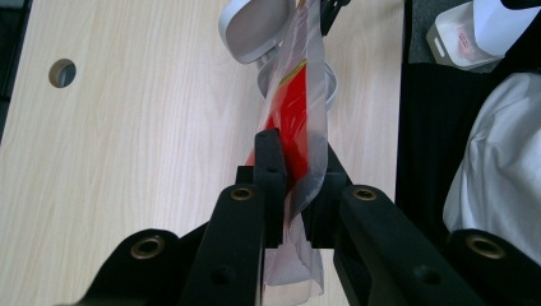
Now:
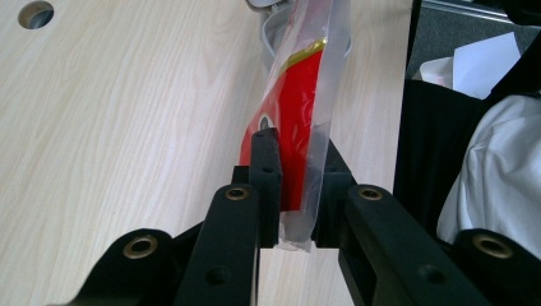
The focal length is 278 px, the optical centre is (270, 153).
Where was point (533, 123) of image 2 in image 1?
[535, 106]
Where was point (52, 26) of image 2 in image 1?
[78, 81]
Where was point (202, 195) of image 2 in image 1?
hidden
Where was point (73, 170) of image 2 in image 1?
[124, 207]
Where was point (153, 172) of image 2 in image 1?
[187, 202]
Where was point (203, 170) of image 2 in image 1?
hidden
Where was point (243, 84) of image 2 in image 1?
[249, 112]
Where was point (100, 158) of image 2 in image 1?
[142, 195]
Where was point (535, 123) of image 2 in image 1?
[536, 106]
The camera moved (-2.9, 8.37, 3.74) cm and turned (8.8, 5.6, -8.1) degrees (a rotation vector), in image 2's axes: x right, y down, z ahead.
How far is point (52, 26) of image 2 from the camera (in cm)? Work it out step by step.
In image 1: (78, 81)
Lens distortion: small
Corrected for the turn = (78, 81) rotated by (-8.8, -5.6, 8.1) degrees = (53, 93)
Disparity in y = 93 - 26 = 67 px
Pixels from centre = 93 - 153 = -60 px
Depth = (focal length * move down - pixels from centre * move ahead) / disparity = (278 * 8.37 - (-60) * 3.74) / 67 = (2326.86 - (-224.4)) / 67 = 2551.26 / 67 = 38.1 cm
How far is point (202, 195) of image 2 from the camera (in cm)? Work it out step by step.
In image 1: hidden, so can't triangulate
Depth by eye ~ 31.5 cm
